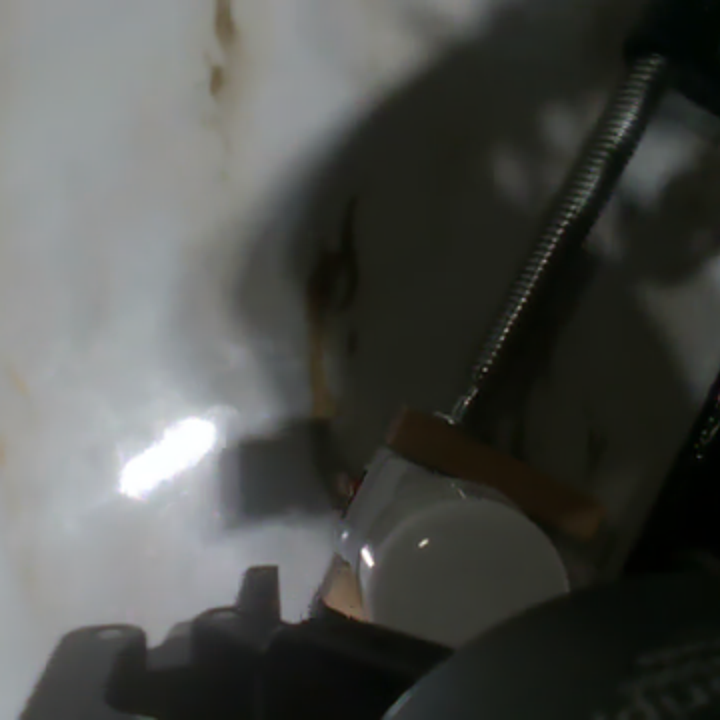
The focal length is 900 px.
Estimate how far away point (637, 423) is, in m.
0.33
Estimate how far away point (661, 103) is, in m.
0.33
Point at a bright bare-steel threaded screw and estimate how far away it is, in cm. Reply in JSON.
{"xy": [619, 129], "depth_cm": 31.3}
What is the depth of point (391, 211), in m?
0.32
